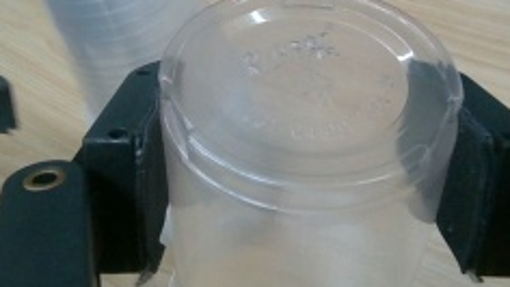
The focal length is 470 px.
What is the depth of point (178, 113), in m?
0.080
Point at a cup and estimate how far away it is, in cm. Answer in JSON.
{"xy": [312, 91], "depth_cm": 8.5}
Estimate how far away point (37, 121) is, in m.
0.338
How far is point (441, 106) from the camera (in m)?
0.080
